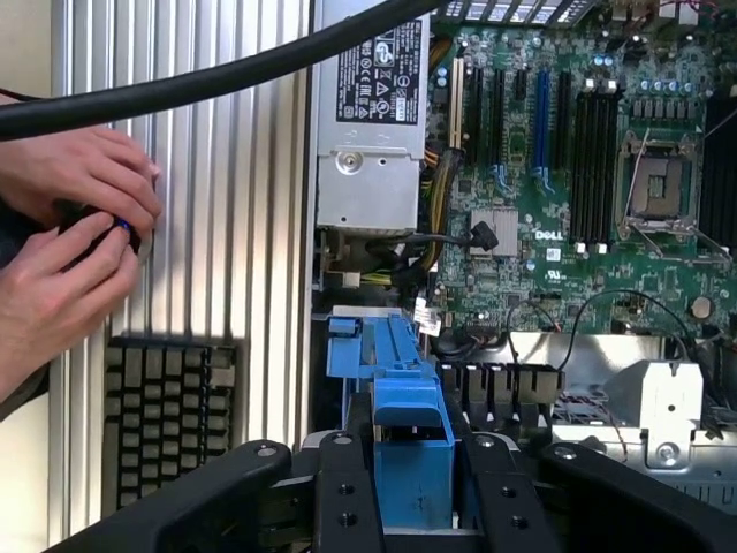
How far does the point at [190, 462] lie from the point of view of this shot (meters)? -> 0.427 m
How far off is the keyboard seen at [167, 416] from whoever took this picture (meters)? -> 0.428 m
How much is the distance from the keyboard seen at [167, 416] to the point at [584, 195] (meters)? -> 0.448 m
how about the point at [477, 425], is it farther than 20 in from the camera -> No
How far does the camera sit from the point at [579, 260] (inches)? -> 17.1 in
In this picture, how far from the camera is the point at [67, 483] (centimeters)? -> 46.1 cm
